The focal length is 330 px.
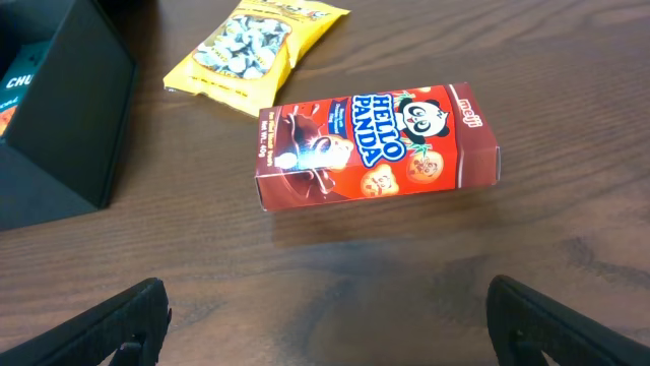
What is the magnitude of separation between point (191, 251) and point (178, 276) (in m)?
0.017

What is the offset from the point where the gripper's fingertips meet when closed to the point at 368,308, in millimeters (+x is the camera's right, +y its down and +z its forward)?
(26, 36, 89)

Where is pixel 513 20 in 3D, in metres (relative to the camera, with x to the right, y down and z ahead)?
(0.178, -0.150, 0.304)

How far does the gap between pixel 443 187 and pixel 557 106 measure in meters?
0.129

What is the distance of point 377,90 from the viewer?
27.5 centimetres

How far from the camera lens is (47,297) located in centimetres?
21.1

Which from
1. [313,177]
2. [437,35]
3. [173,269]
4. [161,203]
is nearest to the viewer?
[313,177]

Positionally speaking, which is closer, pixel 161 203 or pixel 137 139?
pixel 161 203

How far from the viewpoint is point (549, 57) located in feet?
0.893

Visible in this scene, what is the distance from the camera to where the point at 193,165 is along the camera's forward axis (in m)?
0.256

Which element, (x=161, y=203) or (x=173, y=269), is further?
(x=161, y=203)

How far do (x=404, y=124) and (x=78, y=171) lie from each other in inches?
8.72

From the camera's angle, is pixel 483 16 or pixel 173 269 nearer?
pixel 173 269

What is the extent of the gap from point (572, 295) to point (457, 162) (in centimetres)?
9.2

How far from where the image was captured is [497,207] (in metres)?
0.206

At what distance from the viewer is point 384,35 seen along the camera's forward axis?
0.315 metres

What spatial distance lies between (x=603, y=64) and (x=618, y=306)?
19.6 centimetres

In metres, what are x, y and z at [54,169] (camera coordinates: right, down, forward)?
(-0.168, -0.008, 0.205)

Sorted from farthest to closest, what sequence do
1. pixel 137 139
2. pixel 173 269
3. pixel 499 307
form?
pixel 137 139 → pixel 173 269 → pixel 499 307

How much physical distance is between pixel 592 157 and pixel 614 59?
10.8 cm

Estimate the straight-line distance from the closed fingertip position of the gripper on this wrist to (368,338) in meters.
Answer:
0.097

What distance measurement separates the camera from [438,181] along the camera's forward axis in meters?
0.191

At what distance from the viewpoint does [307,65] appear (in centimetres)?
30.4

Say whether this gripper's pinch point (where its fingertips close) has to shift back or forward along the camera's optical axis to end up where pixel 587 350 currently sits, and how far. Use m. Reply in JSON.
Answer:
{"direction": "back", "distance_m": 0.035}

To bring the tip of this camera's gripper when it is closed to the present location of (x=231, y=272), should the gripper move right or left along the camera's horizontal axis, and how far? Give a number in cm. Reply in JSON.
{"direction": "left", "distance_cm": 5.6}

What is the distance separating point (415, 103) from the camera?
0.208 m

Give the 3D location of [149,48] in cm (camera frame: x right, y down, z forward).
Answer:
(-18.6, -14.4, 35.4)
